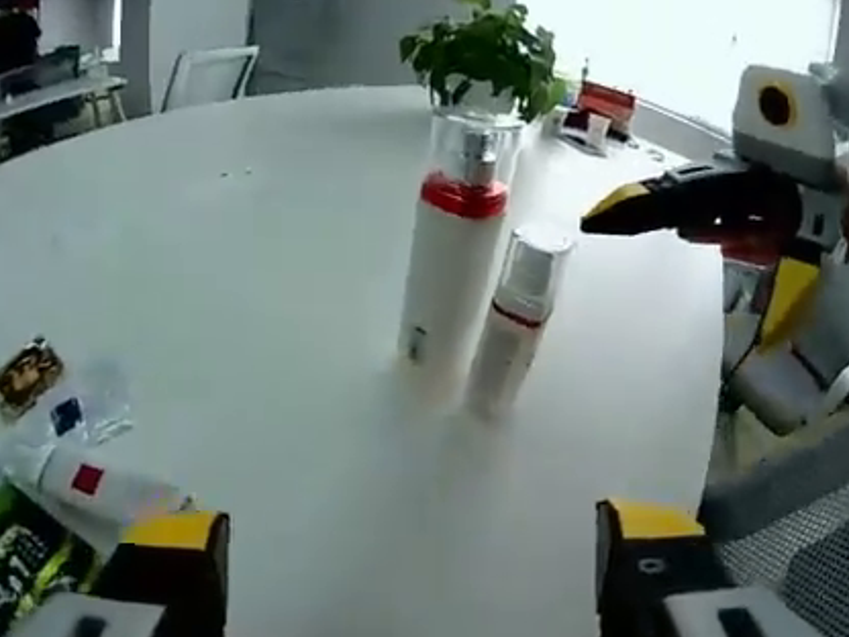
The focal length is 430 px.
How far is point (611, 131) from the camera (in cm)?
133.5
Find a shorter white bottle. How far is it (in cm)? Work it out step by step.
Position in the image: (517, 315)
Opposite edges: (488, 311), (543, 329)
Span in the image = √((543 − 488)² + (329 − 311)²) = 58 px
True span ≈ 2.9 cm
Depth = focal length × true span ÷ span in the image = 430 × 2.9 ÷ 58 = 21.5 cm
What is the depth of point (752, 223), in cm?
19.5
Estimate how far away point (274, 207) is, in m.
0.46
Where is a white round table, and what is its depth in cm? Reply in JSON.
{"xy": [254, 235], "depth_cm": 40.6}
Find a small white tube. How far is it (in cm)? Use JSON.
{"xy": [92, 482], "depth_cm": 15.2}
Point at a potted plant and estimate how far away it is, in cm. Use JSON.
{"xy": [488, 50], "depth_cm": 78.0}
